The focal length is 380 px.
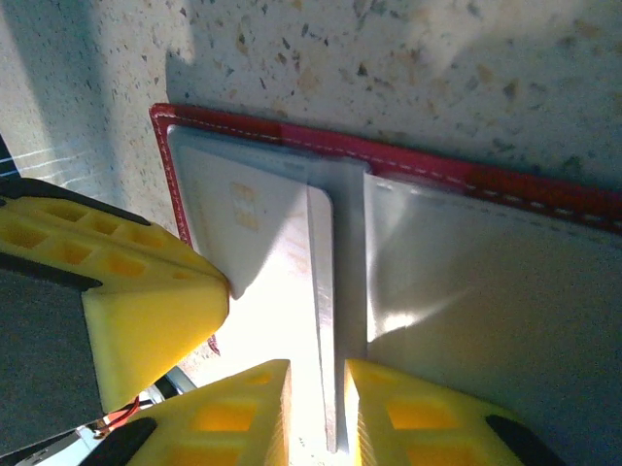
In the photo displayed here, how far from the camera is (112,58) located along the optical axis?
0.13 metres

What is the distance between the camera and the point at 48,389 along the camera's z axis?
0.09 m

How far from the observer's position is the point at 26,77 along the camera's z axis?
23.5 cm

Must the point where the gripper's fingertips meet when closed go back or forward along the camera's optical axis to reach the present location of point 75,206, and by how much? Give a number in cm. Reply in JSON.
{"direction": "forward", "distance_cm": 2.1}

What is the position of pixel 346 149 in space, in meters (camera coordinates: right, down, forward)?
(0.006, -0.016, 0.069)

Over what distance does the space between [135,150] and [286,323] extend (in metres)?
0.10

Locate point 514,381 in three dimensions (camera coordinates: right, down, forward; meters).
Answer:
(0.034, 0.024, 0.064)

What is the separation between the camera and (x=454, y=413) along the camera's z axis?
0.07 m

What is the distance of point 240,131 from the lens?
9.0 cm

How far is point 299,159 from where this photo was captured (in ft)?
0.24

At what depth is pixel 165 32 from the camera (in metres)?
0.10

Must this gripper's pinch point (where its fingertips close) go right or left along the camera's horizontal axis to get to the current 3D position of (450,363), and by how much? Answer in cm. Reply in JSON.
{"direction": "right", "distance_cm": 2.5}

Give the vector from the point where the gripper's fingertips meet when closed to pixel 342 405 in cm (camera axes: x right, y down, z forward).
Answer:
(0.7, 1.2, 1.1)

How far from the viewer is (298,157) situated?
74mm

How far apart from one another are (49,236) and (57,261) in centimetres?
1.3

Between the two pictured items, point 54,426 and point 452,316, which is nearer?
point 452,316

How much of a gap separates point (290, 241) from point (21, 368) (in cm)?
6.7

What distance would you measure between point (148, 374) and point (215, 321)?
0.073 feet

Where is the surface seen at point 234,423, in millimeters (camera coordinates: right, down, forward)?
(-15, 36, 72)

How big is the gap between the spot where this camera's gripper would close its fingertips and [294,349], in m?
0.01

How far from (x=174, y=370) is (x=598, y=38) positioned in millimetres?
304

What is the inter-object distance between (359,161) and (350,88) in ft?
0.04

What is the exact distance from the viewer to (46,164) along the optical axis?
311 millimetres

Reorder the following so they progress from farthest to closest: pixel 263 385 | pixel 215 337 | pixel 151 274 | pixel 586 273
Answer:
pixel 215 337 → pixel 151 274 → pixel 263 385 → pixel 586 273

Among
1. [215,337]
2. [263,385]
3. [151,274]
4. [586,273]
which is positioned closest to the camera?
[586,273]

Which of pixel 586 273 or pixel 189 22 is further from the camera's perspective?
pixel 189 22
